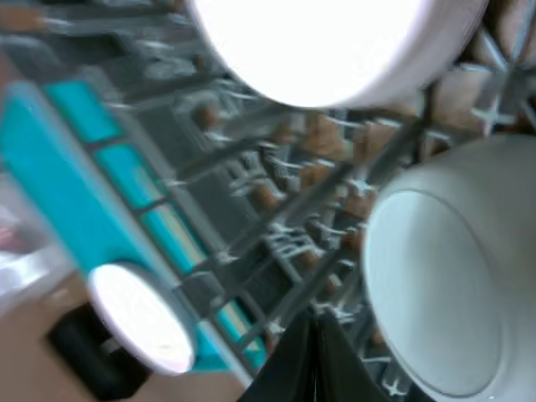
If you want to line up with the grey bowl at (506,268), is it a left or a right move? Right.
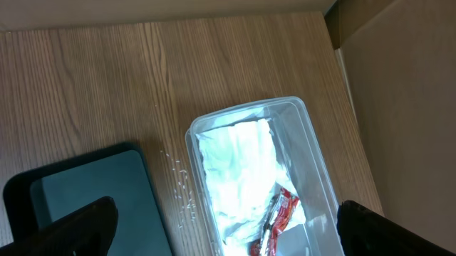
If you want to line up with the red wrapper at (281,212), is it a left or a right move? Right.
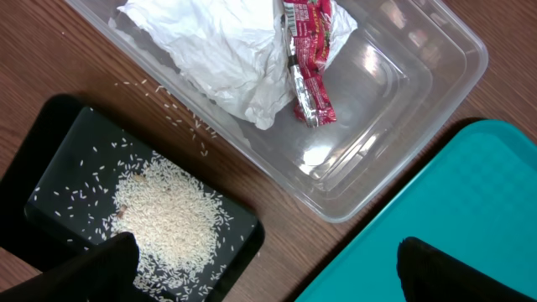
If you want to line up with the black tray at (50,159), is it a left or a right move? Left.
